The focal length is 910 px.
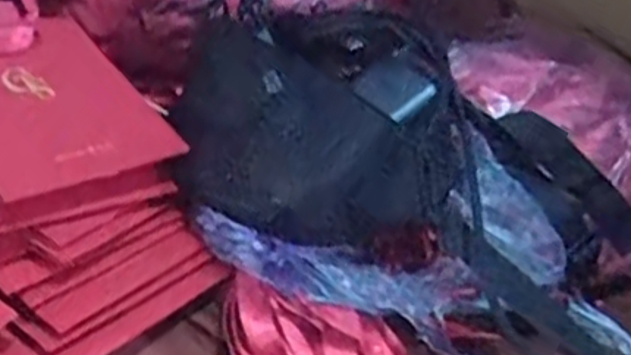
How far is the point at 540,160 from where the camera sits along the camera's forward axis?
570 mm

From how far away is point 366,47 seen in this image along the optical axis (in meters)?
0.593

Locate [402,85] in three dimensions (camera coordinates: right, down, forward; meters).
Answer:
(0.057, -0.060, 0.597)

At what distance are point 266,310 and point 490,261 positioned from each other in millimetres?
140

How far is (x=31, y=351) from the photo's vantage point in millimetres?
499

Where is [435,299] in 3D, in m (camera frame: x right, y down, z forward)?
(0.075, 0.077, 0.569)

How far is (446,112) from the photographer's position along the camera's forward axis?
598mm

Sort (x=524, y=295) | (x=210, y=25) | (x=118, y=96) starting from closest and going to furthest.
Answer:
(x=524, y=295), (x=118, y=96), (x=210, y=25)

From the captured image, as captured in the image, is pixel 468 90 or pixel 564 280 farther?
pixel 468 90

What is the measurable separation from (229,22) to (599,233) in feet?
1.071

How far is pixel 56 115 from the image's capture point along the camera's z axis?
1.868ft

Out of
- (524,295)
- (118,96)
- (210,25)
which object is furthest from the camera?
(210,25)

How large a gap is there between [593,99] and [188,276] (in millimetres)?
302

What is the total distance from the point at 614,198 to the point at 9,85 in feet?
1.271

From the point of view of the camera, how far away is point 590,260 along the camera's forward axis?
578 mm

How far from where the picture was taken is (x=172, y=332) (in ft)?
1.843

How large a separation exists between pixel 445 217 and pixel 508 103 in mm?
115

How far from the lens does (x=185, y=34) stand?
72.9 centimetres

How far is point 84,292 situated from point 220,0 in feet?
0.934

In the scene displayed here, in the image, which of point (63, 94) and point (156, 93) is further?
point (156, 93)

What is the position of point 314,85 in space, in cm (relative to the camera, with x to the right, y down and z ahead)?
(0.0, -6.0, 59.5)

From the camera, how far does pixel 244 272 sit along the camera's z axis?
0.572 m

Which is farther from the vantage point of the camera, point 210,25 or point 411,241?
point 210,25
